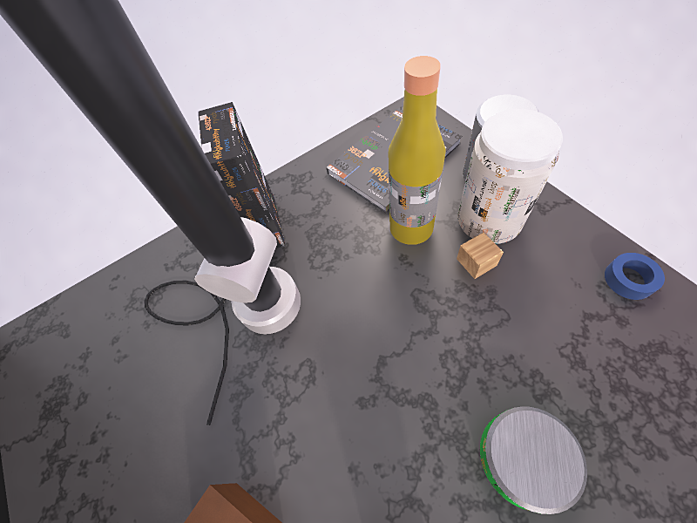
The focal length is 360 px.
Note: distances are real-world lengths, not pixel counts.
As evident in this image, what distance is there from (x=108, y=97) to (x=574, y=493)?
1.432 feet

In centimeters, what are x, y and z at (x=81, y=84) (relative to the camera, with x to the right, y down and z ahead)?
(-12.9, -8.5, 17.5)

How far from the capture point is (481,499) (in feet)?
1.11

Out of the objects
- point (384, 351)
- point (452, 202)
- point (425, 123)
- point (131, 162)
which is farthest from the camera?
point (452, 202)

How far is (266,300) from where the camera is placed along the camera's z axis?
0.41 m

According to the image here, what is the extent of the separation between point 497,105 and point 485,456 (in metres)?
0.39

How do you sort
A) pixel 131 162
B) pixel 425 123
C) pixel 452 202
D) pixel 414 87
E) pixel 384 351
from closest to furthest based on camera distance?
pixel 131 162
pixel 414 87
pixel 425 123
pixel 384 351
pixel 452 202

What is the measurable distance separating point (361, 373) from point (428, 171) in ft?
0.76

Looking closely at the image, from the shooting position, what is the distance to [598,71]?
194.4cm

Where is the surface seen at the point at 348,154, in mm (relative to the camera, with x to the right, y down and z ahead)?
(-1, -167, 567)

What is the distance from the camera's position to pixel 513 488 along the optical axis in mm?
313

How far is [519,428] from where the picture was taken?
1.099 ft

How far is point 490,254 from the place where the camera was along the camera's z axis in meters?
0.43

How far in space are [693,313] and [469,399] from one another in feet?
0.89

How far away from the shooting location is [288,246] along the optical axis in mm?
509

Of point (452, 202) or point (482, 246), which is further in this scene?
point (452, 202)

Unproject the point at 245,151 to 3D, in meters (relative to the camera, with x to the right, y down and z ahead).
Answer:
(-0.113, -0.121, 0.396)

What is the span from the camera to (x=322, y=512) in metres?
0.35

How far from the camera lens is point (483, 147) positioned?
373 mm

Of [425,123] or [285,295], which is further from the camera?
[285,295]

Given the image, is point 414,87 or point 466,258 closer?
point 414,87

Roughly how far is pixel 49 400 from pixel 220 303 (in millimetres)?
226

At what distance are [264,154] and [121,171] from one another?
31.22 inches
